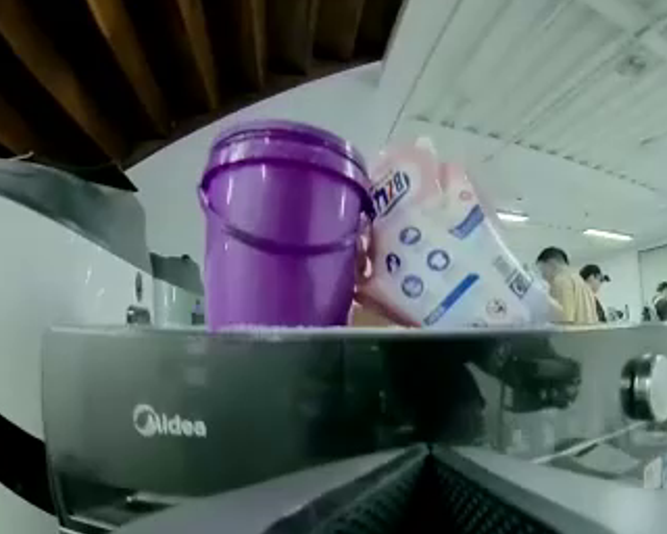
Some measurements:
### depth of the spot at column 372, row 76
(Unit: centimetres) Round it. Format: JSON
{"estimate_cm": 191}

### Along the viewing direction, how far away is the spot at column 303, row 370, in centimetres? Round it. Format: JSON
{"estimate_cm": 17}

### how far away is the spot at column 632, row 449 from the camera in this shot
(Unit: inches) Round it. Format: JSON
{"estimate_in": 7}

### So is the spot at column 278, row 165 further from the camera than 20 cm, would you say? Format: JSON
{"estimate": true}

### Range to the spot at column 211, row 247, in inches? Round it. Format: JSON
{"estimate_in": 11}

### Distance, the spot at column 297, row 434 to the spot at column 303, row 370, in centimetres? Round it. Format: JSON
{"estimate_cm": 4}

